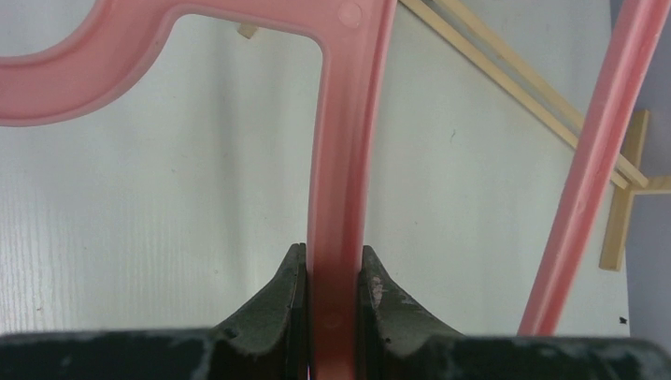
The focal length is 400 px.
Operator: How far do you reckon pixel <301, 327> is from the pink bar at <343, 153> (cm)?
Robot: 4.9 cm.
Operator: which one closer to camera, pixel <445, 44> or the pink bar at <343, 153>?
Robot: The pink bar at <343, 153>.
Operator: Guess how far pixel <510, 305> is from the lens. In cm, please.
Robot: 49.0 cm.
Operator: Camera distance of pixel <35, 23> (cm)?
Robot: 27.7 cm.
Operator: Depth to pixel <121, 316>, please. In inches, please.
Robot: 11.3 in.
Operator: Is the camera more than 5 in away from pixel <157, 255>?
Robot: Yes.
